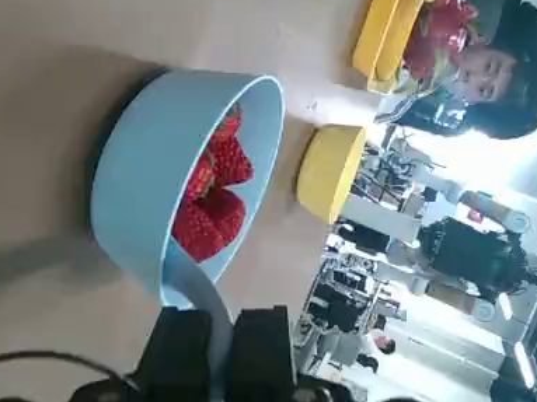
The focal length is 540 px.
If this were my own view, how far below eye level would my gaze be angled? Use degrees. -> 14 deg
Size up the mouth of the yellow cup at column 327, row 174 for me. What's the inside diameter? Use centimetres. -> 10.9 cm
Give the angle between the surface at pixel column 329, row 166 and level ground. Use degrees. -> 75 deg
